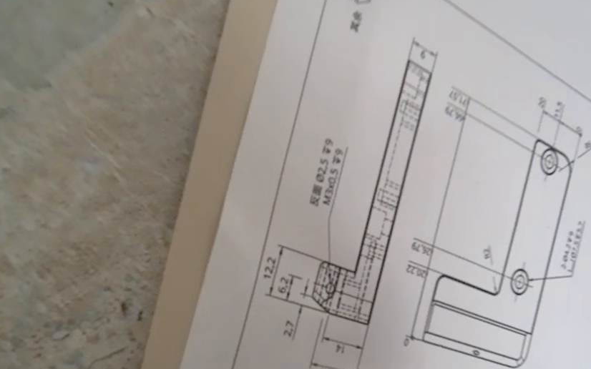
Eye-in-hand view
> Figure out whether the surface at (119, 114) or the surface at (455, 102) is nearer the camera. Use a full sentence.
From the camera's viewpoint, the closer of the surface at (455, 102) and the surface at (119, 114) is the surface at (119, 114).
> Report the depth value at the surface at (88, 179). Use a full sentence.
The surface at (88, 179) appears at a camera distance of 9.5 centimetres.
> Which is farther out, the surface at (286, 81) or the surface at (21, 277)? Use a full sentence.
Of the surface at (286, 81) and the surface at (21, 277), the one farther from the camera is the surface at (286, 81).
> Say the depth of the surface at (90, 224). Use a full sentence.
Judging by eye, the surface at (90, 224) is 9.4 centimetres from the camera.
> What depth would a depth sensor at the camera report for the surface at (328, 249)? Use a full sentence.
From the lens, the surface at (328, 249) is about 11.4 centimetres away.
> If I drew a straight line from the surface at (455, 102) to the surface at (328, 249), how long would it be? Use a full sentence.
The Euclidean distance from the surface at (455, 102) to the surface at (328, 249) measures 5.3 centimetres.
